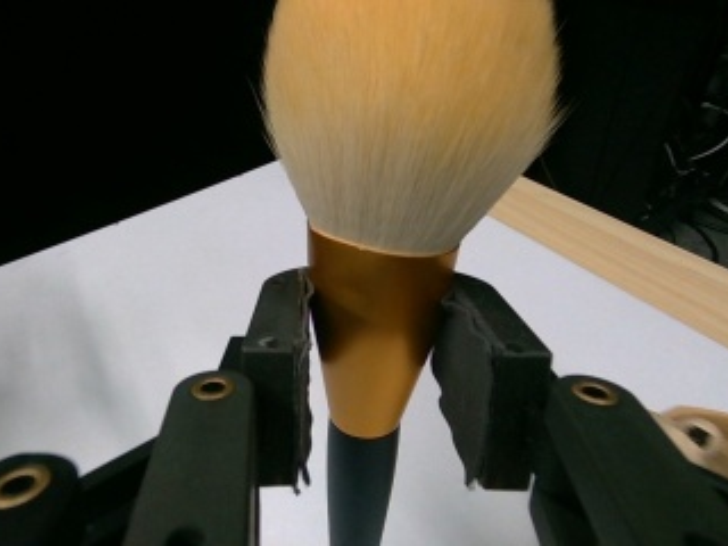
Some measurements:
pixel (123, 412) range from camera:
28.0 cm
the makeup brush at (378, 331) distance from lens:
9.0 cm
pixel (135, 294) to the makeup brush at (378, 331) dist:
32.3 cm
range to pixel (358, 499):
12.4 cm
